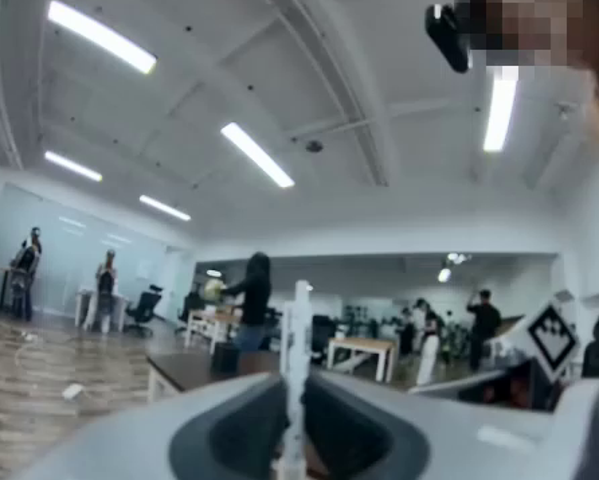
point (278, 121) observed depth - 2.812 m
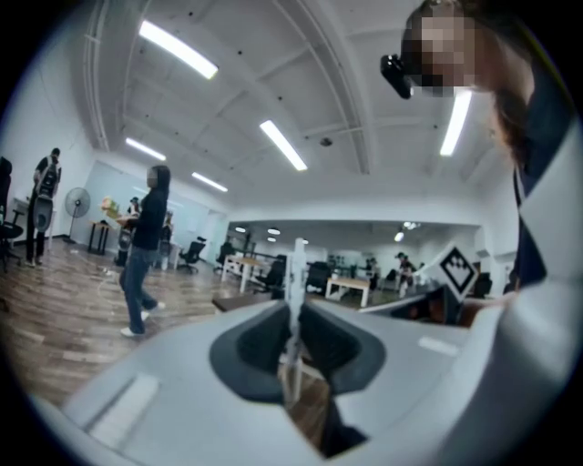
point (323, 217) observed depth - 3.278 m
